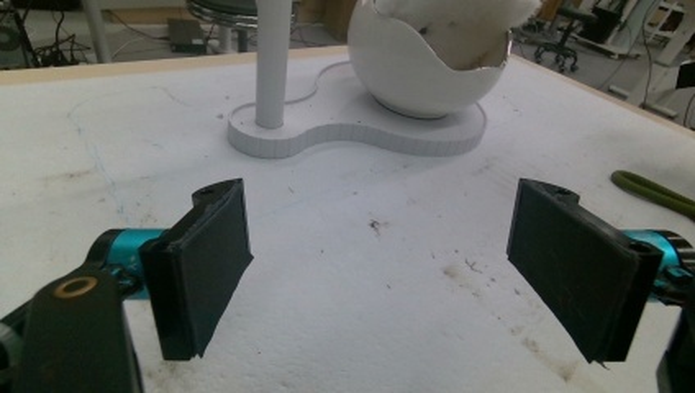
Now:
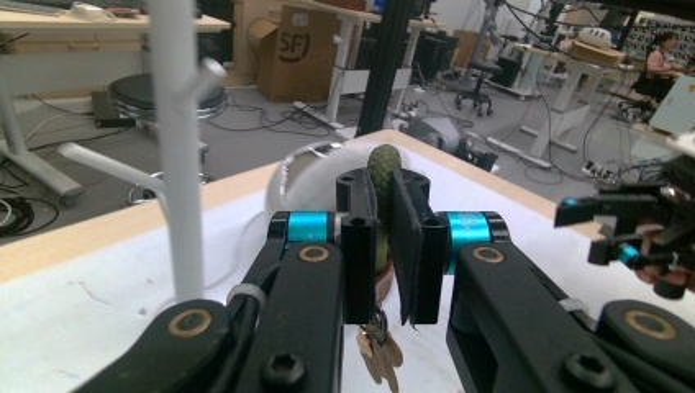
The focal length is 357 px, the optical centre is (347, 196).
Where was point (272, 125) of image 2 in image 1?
hidden
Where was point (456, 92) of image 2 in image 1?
[537, 45]
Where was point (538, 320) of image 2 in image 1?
on the gripper
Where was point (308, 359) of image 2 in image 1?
on the gripper
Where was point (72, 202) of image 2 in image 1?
hidden
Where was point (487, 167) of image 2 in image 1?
hidden
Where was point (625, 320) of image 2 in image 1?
on the gripper
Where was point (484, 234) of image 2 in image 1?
on the gripper
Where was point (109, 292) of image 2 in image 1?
[189, 98]
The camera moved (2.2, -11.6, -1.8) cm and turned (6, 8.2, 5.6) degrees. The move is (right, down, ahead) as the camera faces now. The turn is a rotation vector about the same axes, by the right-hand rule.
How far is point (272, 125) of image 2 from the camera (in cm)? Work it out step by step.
Same point in image 1: hidden, so can't triangulate
Depth by eye ≈ 223.5 cm
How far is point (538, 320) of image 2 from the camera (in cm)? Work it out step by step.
Same point in image 1: it moves with the camera, so can't triangulate
Depth by eye ≈ 5.5 cm
